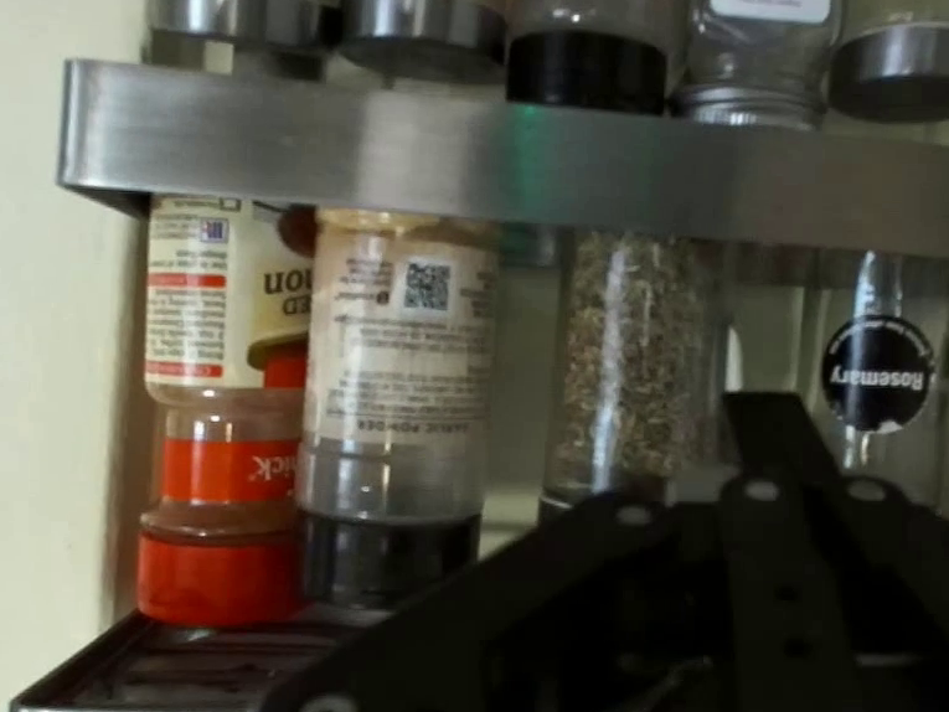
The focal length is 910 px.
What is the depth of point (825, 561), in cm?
10.4
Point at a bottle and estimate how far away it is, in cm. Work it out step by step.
Location: (405, 267)
Edges: (304, 407), (487, 422)
Span in pixels = √((487 − 304)² + (422 − 407)²) = 184 px
Actual span ≈ 4.2 cm
Distance = focal length × actual span / span in pixels = 910 × 4.2 / 184 = 20.8 cm
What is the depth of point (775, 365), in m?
0.279
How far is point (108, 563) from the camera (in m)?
0.243
